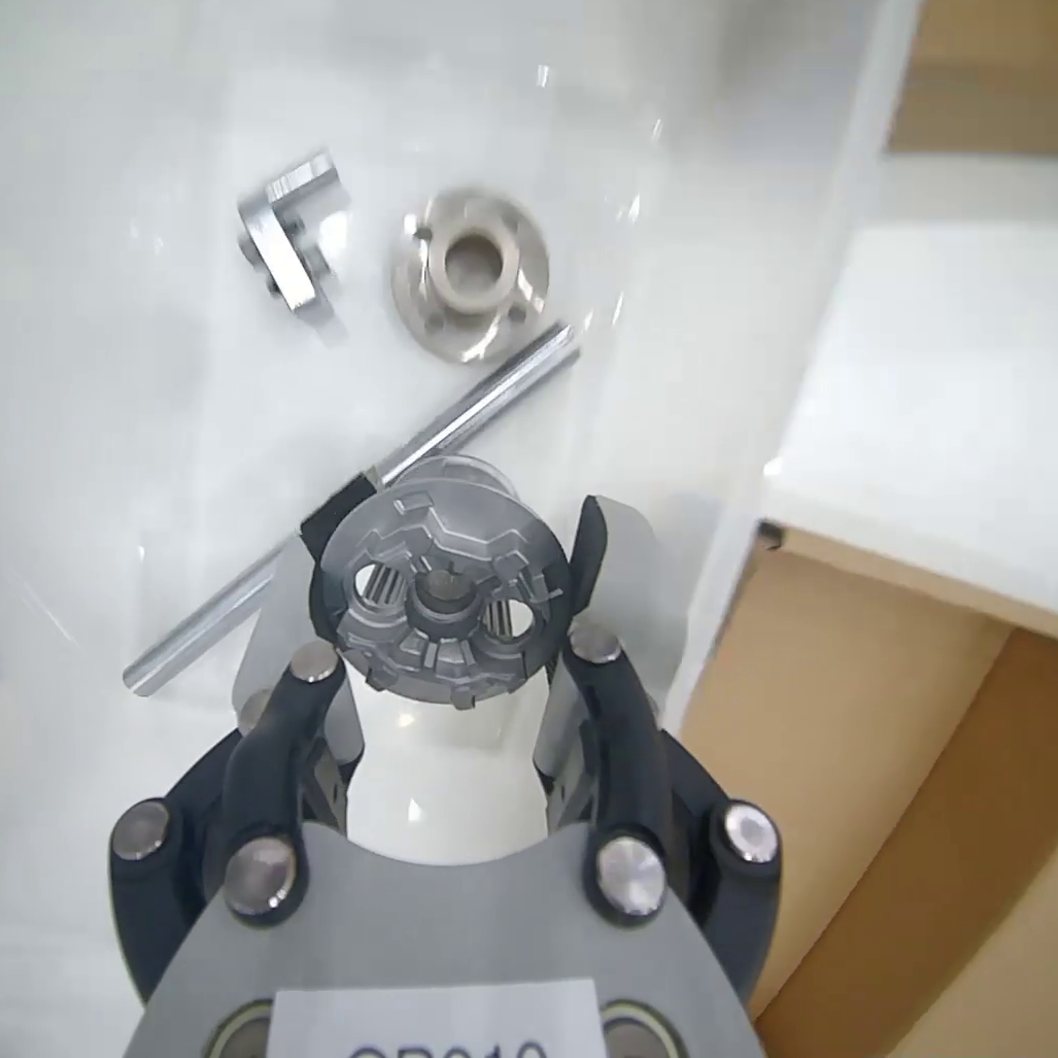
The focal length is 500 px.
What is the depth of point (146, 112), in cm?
16.3
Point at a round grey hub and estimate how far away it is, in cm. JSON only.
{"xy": [443, 600], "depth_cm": 11.3}
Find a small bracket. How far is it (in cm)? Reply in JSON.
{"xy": [288, 242], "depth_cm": 16.9}
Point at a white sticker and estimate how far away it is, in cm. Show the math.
Position in the image: (433, 1022)
Edge pixels: (272, 1017), (600, 1017)
Size in pixels = 600 − 272 = 328 px
Real size ≈ 3.2 cm
Depth = focal length × real size ÷ size in pixels = 500 × 3.2 ÷ 328 = 4.9 cm
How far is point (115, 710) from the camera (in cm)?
22.2
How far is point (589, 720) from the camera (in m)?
0.078
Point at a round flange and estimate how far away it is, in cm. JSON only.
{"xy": [469, 274], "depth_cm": 17.9}
